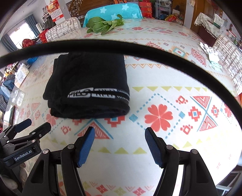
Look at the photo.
[request] What's the depth of the point at (101, 100) in this frame? A rough figure will do.
[reply] about 12 centimetres
[request] What's the length of the vector from the point at (101, 100) to the point at (163, 105)? A rough figure will do.
[reply] about 12 centimetres
[request] Tell me how far it is between the point at (176, 45) and the point at (70, 88). A rough figure will do.
[reply] about 36 centimetres
[request] how far is it the point at (91, 121) to the point at (119, 64)
A rough figure will do.
[reply] about 12 centimetres
[request] Depth estimate for the point at (107, 68), please. A rough figure will do.
[reply] about 14 centimetres
